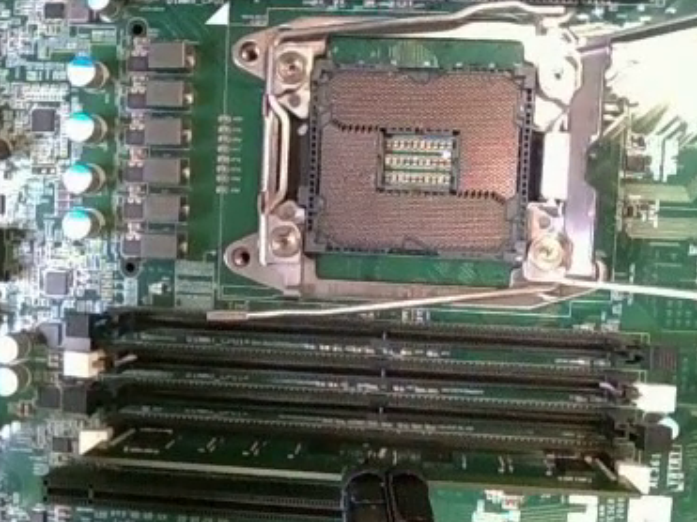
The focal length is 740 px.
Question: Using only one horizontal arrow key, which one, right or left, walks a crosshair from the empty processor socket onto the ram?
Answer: left

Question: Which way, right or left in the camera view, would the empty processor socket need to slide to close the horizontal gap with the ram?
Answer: left

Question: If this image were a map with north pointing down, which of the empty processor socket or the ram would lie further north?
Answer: the ram

